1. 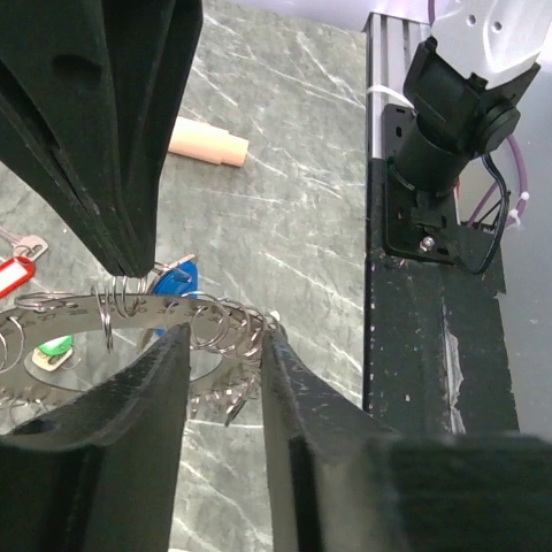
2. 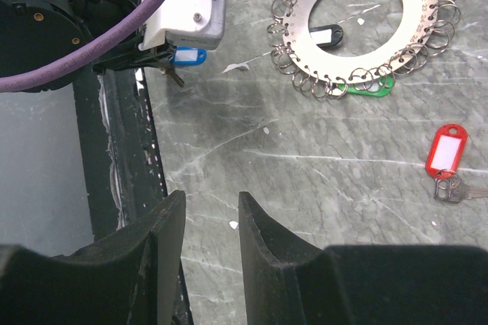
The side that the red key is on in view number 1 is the left.
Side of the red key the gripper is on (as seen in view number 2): left
